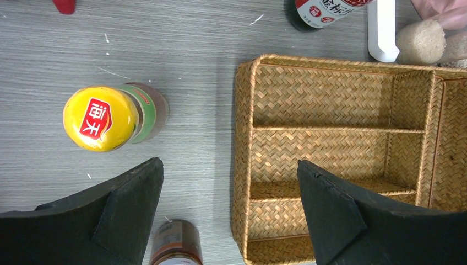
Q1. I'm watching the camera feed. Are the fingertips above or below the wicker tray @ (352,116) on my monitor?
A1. below

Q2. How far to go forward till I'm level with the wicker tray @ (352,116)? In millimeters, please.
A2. 169mm

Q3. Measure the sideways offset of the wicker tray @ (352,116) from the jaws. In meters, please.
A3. right by 0.183m

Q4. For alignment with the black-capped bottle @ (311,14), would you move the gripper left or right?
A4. right

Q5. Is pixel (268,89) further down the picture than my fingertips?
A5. no

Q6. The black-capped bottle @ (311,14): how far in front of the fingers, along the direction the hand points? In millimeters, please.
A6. 209mm

